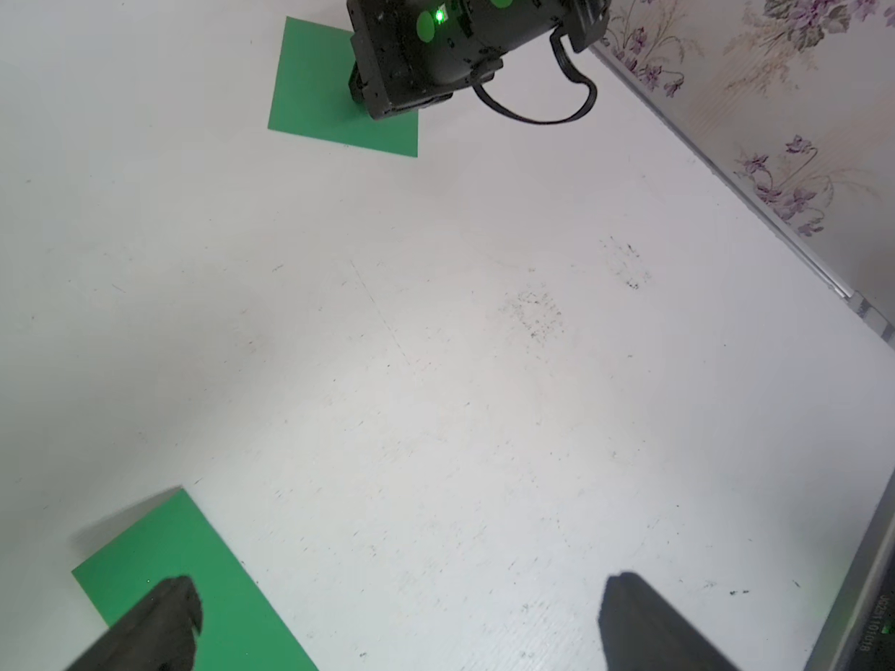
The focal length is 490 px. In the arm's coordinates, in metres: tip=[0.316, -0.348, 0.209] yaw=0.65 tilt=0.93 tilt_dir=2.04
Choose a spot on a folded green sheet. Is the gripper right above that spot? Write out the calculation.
Folded green sheet: pixel (244, 630)
Where the gripper would land: (324, 576)
Gap right in the picture: about -0.040 m
Gap up in the picture: about -0.023 m
Picture right, in the arm's axes = (cos(yaw), sin(yaw)) = (cos(0.65), sin(0.65)) = (0.796, 0.605)
Picture up, in the arm's axes = (-sin(yaw), cos(yaw)) = (-0.605, 0.796)
Move = gap right * picture right + gap up * picture up = -0.040 * (0.796, 0.605) + (-0.023) * (-0.605, 0.796) = (-0.018, -0.043) m
Goal = tip + move = (0.316, -0.348) + (-0.018, -0.043) = (0.298, -0.391) m
Distance to move = sqrt((-0.018)^2 + (-0.043)^2) = 0.047 m
Lined up (within 0.02 m)? 0.047 >= 0.02, so no
